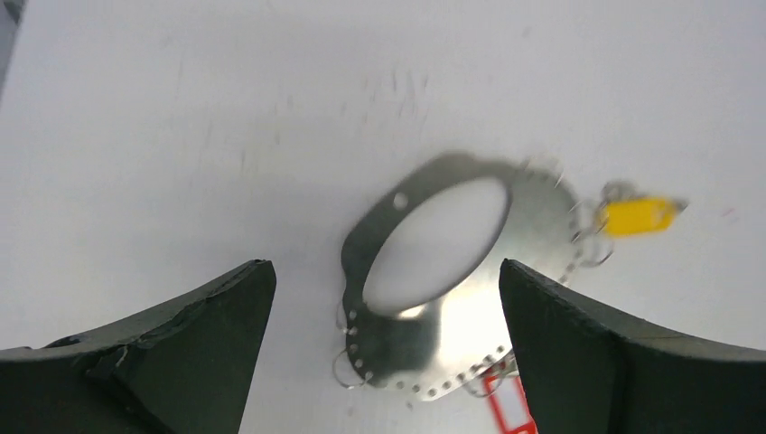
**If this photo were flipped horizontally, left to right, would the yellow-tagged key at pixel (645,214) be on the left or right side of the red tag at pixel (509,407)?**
Left.

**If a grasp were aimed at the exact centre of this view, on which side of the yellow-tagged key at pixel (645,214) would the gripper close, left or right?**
Left.

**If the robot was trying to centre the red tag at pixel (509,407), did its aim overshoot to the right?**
No.

